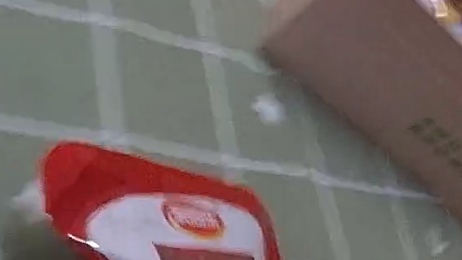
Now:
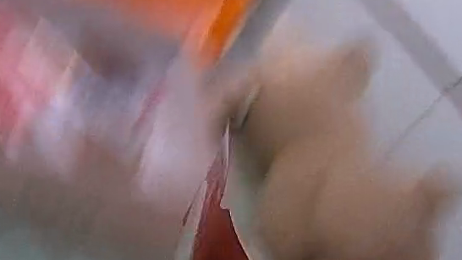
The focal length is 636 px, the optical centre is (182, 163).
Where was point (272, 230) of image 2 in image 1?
out of view
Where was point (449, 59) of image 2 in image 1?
out of view
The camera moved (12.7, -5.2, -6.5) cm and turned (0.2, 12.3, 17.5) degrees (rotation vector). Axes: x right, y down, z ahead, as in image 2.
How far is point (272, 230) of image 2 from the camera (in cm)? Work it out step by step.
In image 1: out of view, so can't triangulate
Estimated depth ≈ 45.7 cm
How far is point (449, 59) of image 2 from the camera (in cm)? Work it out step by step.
In image 1: out of view, so can't triangulate
Estimated depth ≈ 114.5 cm
